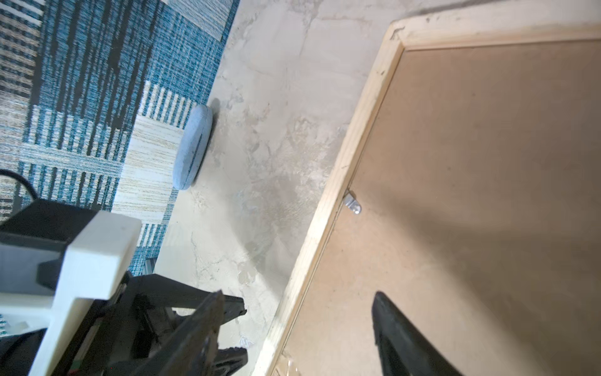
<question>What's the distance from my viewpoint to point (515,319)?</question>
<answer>10 cm</answer>
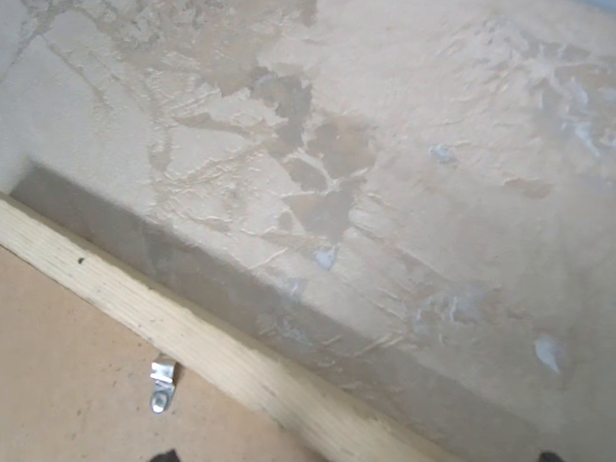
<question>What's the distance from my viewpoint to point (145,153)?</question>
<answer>20 cm</answer>
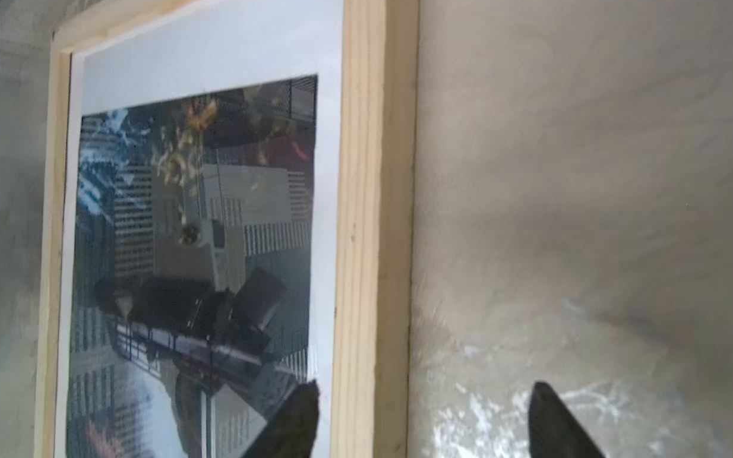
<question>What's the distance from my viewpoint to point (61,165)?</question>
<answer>37 cm</answer>
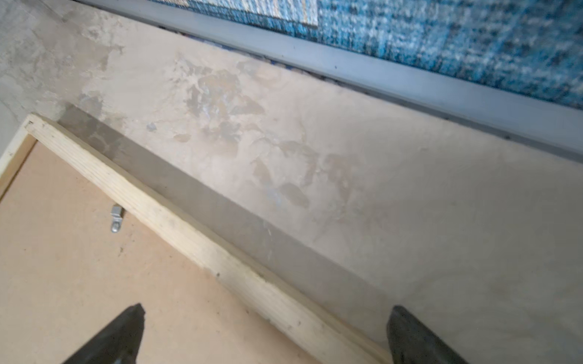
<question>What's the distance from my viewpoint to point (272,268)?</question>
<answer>13 cm</answer>
